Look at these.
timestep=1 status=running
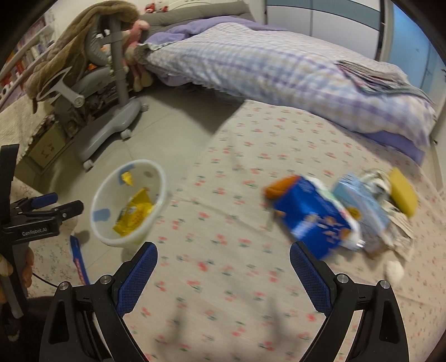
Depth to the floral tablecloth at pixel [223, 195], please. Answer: 24.9 centimetres
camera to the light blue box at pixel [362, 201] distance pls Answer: 16.3 centimetres
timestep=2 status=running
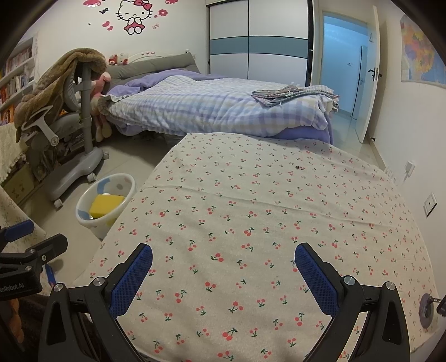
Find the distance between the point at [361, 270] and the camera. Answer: 19.5 centimetres
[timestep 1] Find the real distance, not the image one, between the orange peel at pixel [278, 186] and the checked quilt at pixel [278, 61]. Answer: 41.6 centimetres
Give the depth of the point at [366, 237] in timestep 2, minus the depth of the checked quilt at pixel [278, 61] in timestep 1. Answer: -12.7 centimetres
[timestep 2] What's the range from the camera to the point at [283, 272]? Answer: 21.0 centimetres
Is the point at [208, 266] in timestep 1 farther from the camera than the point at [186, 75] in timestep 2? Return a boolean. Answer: false
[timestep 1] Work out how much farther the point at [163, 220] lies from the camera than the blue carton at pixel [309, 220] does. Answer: 6.8 centimetres
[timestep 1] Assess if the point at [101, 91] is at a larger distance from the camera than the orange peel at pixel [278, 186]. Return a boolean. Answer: true
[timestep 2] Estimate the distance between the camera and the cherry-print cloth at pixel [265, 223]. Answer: 27.6 centimetres
